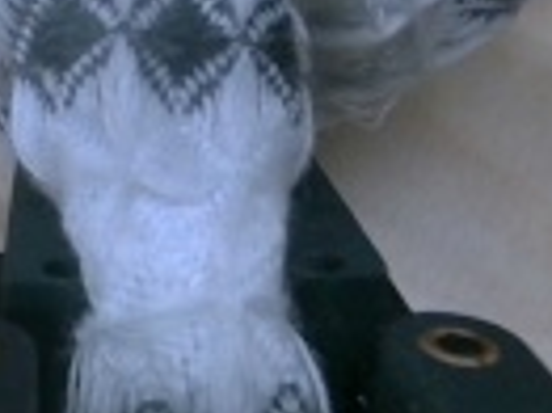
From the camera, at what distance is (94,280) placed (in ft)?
0.251

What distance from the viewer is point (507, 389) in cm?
7.3

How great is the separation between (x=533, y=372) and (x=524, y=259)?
6.4 centimetres

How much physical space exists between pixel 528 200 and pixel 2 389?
9.3 cm

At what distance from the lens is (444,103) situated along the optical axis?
14.2 centimetres

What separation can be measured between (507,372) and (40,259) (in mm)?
38

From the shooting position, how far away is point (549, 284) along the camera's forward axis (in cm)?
13.6

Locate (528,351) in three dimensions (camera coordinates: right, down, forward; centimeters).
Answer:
(1.9, 1.1, 7.7)

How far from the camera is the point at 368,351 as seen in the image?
8.1 centimetres

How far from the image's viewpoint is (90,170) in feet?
0.252

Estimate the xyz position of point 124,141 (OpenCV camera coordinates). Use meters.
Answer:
(-0.013, -0.005, 0.076)

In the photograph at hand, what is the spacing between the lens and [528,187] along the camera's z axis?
0.460ft

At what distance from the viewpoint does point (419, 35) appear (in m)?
0.090

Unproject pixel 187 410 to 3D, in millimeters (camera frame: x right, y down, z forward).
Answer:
(-7, 16, 72)

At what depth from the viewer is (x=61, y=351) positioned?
0.076 metres
